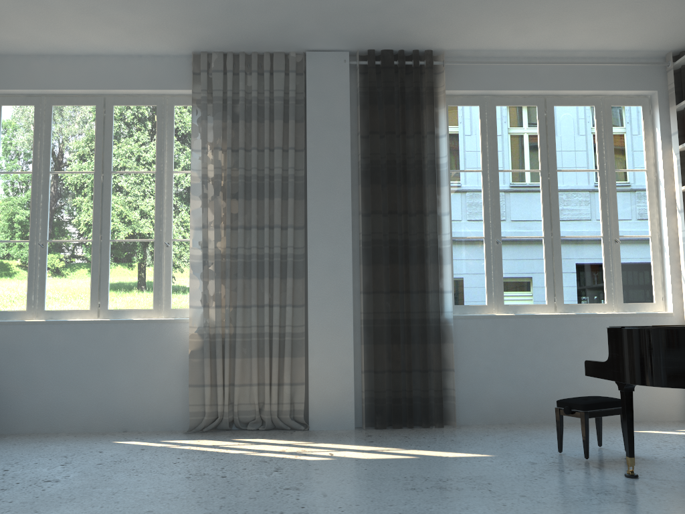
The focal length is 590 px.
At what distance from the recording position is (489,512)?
2.67m

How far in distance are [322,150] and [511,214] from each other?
1774 mm

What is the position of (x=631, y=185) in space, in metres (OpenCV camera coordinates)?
(2.62, -0.71, 5.37)

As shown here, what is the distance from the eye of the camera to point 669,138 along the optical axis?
209 inches

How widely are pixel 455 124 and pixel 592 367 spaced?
8.78 feet

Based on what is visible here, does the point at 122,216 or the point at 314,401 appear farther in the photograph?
the point at 122,216

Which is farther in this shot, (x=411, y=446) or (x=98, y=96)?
(x=98, y=96)

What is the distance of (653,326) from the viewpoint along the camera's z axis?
9.78 ft

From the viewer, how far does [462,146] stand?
5.35 meters

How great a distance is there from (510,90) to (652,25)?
119 centimetres

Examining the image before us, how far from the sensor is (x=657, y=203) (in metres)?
5.37

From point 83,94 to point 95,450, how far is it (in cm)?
308

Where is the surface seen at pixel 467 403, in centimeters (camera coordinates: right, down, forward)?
(106, 117, 501)

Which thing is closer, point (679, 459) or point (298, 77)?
point (679, 459)

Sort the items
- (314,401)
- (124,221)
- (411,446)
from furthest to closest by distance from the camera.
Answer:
1. (124,221)
2. (314,401)
3. (411,446)

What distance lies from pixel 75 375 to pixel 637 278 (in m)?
4.92

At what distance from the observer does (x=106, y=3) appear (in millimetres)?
4370

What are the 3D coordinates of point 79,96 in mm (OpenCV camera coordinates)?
(-2337, -1499, 5280)

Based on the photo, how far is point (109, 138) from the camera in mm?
5231

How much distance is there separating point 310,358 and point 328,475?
159 cm

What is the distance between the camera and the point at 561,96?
5.45m

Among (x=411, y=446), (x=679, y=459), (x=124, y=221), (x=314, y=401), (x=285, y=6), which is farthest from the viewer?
(x=124, y=221)

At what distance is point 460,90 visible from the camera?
529 cm
